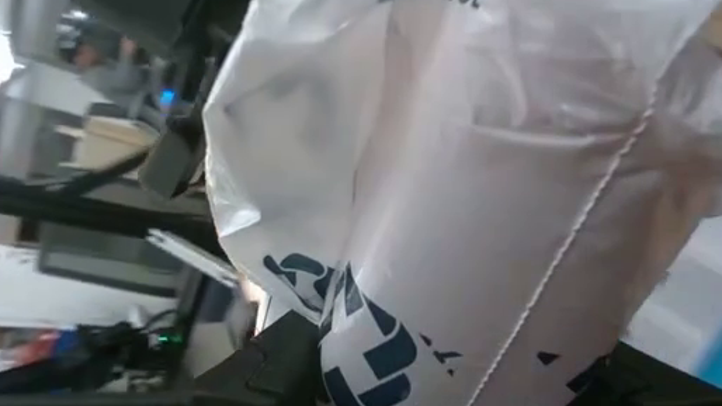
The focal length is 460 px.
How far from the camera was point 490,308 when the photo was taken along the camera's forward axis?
63 millimetres

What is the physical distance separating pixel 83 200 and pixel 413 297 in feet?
2.215

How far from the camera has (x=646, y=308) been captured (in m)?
0.166

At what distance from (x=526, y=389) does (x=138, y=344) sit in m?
0.837

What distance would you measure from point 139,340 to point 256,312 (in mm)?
355

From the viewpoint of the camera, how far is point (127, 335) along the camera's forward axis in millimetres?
768

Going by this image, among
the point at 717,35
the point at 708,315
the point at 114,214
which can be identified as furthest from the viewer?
the point at 114,214

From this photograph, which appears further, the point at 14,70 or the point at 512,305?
the point at 14,70

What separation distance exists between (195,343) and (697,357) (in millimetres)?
729

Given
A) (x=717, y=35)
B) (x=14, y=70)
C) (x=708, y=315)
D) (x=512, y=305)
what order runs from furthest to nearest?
(x=14, y=70)
(x=717, y=35)
(x=708, y=315)
(x=512, y=305)

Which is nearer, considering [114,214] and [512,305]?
[512,305]

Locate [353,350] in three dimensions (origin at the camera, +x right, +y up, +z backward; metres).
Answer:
(-0.001, -0.023, -0.071)

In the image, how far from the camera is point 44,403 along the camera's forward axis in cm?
3.6

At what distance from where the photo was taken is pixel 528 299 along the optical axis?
6.2 centimetres

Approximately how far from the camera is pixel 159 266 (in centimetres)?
205.4

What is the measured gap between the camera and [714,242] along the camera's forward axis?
152 millimetres

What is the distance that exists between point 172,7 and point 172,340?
745mm

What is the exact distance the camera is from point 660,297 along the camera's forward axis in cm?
16.2

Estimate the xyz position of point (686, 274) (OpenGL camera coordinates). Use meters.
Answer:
(0.116, -0.025, -0.157)

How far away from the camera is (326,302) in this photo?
0.286 feet

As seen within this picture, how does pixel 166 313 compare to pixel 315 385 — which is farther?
pixel 166 313

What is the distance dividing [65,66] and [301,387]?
418.2cm

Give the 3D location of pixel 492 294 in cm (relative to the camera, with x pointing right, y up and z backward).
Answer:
(1.8, -1.3, -6.3)
